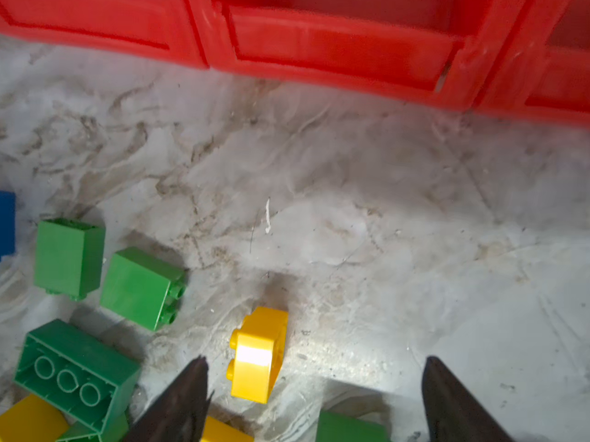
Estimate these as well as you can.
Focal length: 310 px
Taking error as where the robot ended minus where it should be, in image x increasing rightward: if it should be at the small yellow brick at [259, 356] but ended at the long green brick at [76, 374], is the error positive or negative?
negative
To slide the small yellow brick at [259, 356] until it touches the long green brick at [76, 374], which way, right or left, must the small yellow brick at [259, 356] be pushed as seen in the image?
left
